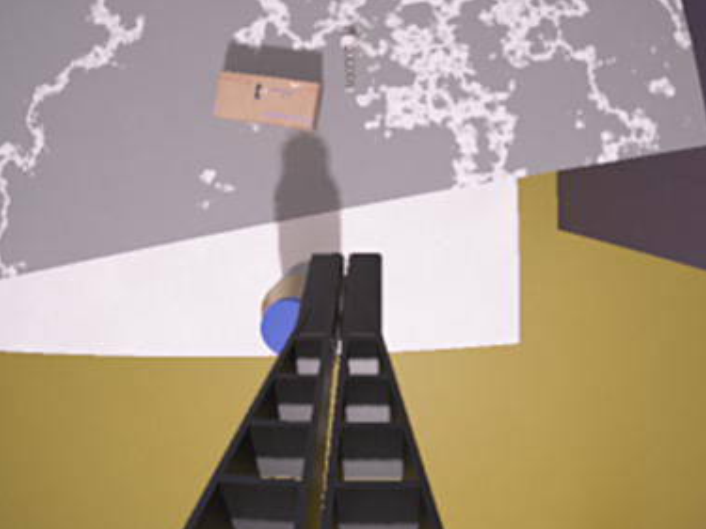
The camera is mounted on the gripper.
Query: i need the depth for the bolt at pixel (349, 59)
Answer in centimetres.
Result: 35.4 centimetres
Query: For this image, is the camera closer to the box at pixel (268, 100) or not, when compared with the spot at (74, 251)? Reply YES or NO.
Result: YES
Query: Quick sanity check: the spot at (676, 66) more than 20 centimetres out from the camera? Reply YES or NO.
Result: YES
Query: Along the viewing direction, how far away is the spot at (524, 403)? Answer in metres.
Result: 1.346 metres
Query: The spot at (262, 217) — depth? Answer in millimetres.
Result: 380 millimetres
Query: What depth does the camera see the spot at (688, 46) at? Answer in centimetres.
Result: 34.6 centimetres
